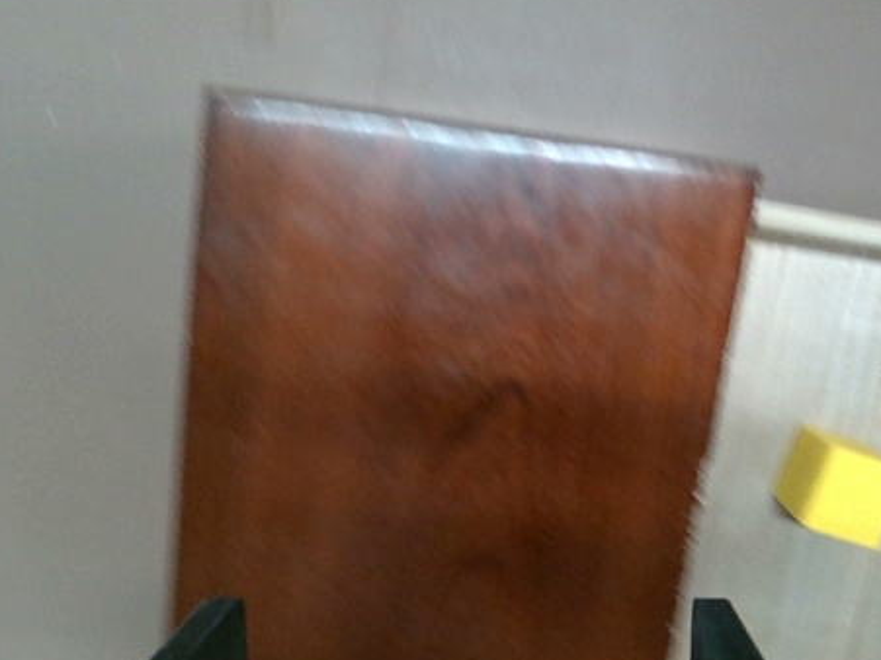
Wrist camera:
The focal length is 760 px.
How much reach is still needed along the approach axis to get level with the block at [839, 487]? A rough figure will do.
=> 25 centimeters
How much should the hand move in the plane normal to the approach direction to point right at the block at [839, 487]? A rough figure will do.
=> right: 19 centimeters, down: 4 centimeters
